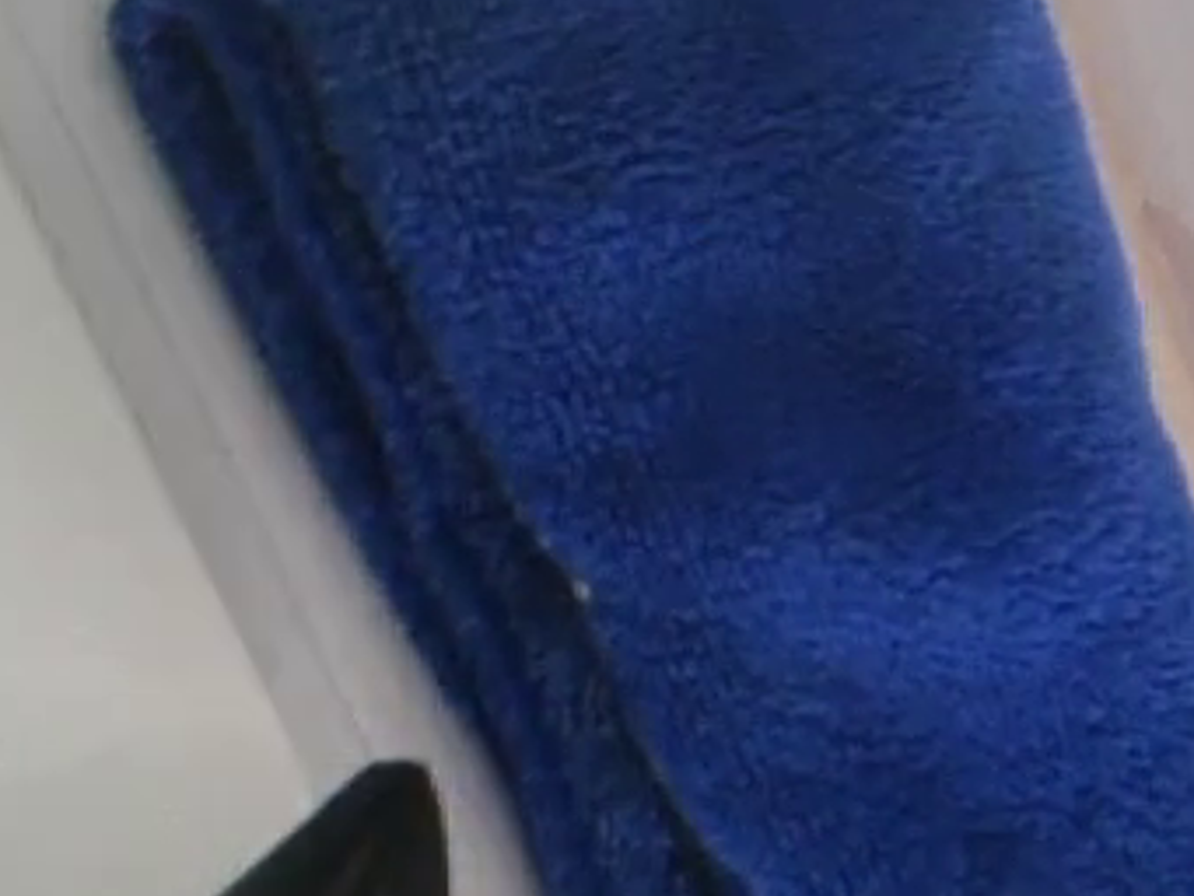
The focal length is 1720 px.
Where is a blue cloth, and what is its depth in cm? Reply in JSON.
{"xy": [793, 537], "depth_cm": 13.1}
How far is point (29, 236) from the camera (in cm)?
13.2
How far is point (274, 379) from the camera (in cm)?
13.8
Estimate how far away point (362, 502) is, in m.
0.136
